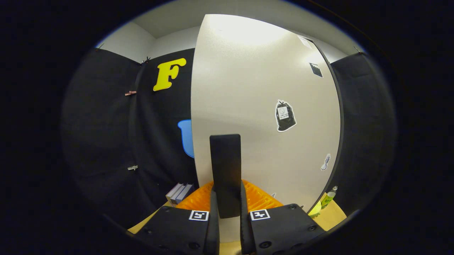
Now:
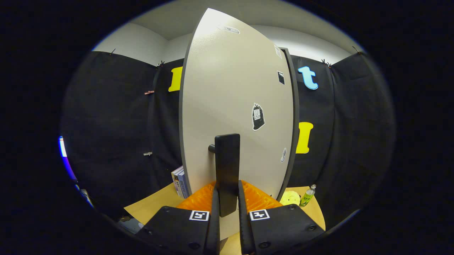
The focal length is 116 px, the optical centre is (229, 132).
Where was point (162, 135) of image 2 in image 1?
[147, 143]
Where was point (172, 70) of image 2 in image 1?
[158, 66]
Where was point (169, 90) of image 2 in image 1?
[154, 89]
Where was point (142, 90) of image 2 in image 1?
[122, 91]
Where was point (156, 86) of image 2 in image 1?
[138, 85]
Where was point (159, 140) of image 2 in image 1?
[144, 149]
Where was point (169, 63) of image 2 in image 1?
[156, 58]
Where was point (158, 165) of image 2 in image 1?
[146, 180]
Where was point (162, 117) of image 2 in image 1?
[145, 123]
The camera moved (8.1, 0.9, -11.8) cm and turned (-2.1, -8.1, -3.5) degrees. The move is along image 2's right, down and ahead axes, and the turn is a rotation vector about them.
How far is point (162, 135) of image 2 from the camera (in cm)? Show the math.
Same point in image 1: (147, 143)
Lens distortion: too large to triangulate
Depth ≈ 96.1 cm
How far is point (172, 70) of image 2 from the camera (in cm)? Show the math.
Same point in image 1: (158, 66)
Lens distortion: too large to triangulate
Depth ≈ 86.9 cm
